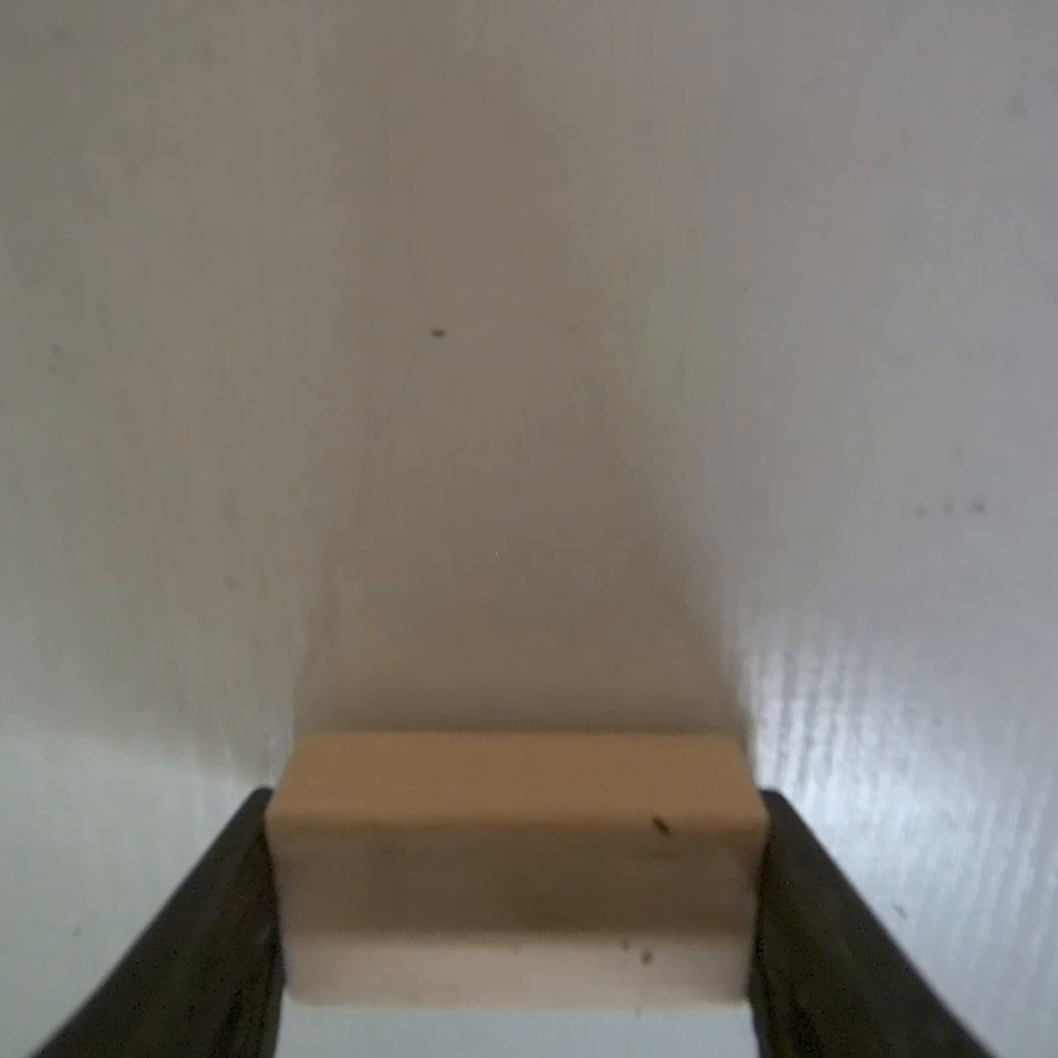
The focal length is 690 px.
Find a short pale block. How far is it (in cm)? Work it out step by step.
Position in the image: (515, 828)
Endpoints: (274, 867), (758, 873)
Size in pixels = √((758 - 274)² + (873 - 867)²) = 484 px
Actual size ≈ 5.6 cm
Depth = focal length · actual size / size in pixels = 690 · 5.6 / 484 = 8.0 cm
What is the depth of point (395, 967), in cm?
8.2
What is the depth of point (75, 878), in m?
0.106
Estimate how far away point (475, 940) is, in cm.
8.1
